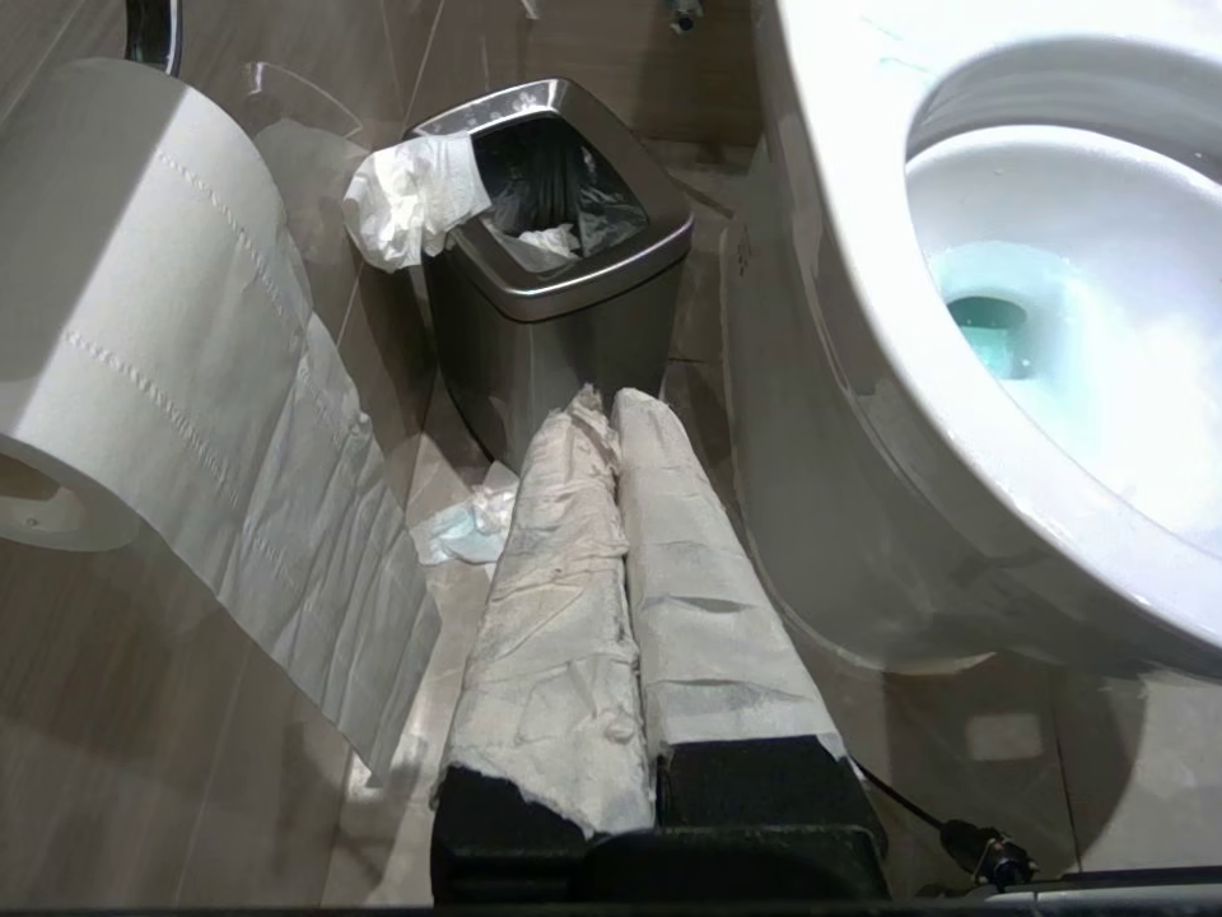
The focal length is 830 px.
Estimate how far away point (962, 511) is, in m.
0.394
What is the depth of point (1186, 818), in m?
0.684
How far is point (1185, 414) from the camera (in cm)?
55.4
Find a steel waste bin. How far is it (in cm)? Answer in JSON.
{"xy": [558, 306], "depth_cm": 60.0}
